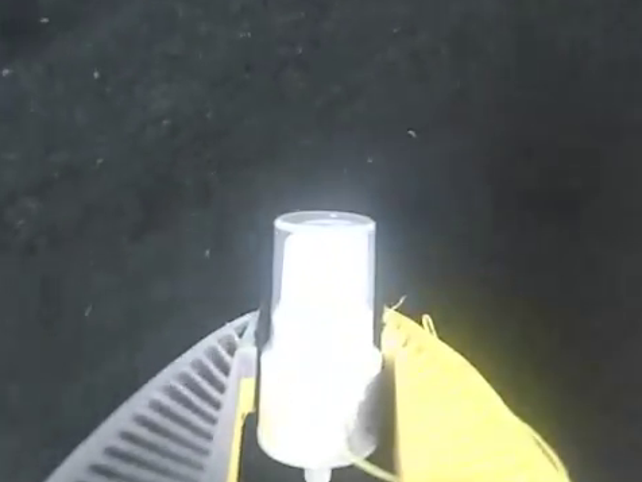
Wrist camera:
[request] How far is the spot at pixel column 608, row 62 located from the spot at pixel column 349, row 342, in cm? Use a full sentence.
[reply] The estimated distance from the spot at pixel column 349, row 342 to the spot at pixel column 608, row 62 is 10.1 cm.
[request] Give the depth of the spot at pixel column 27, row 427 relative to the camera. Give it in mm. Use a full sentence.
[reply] Seen from the camera, the spot at pixel column 27, row 427 lies at a depth of 164 mm.
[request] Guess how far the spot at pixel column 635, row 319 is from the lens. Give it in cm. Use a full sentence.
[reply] The z-distance from the camera to the spot at pixel column 635, row 319 is 17.7 cm.
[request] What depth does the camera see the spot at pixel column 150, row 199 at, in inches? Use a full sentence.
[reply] In this image, the depth of the spot at pixel column 150, row 199 is roughly 5.9 in.
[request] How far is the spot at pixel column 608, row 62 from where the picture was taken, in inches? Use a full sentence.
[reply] From the viewpoint of this photo, the spot at pixel column 608, row 62 is 6.1 in away.
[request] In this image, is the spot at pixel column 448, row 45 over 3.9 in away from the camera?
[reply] yes
